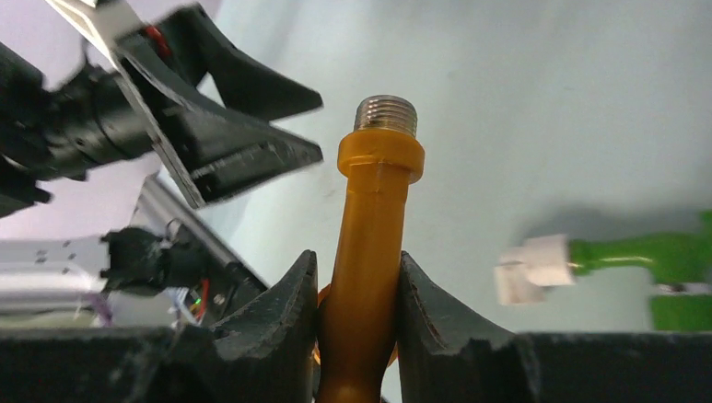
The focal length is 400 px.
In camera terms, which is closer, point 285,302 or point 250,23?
point 285,302

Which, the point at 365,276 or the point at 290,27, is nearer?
the point at 365,276

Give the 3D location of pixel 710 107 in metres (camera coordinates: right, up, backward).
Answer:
(0.245, 0.065, -0.271)

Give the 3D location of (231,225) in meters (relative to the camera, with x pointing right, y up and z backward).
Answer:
(-0.190, -0.038, -0.606)

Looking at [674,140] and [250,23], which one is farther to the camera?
[250,23]

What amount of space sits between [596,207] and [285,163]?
238mm

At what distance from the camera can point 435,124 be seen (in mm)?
408

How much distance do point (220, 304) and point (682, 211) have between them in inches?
21.34

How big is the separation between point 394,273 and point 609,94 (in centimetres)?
29.4

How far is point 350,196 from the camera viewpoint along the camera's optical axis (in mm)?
118

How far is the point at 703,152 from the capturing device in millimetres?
269

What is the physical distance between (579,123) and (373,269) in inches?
11.36

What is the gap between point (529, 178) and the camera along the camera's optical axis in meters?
0.34

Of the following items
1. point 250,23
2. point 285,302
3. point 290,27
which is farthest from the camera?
point 250,23

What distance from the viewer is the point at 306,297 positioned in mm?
100

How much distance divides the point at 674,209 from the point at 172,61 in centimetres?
36.5

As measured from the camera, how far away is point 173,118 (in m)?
0.23

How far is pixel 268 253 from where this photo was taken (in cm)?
54.0

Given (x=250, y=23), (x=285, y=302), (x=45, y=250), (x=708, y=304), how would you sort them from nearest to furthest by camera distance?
(x=285, y=302)
(x=708, y=304)
(x=45, y=250)
(x=250, y=23)

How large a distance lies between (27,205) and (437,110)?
35.9cm

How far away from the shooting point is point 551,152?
1.087 ft

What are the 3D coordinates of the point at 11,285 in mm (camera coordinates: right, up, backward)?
(-394, -97, -449)

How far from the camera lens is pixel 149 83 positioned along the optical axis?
219mm
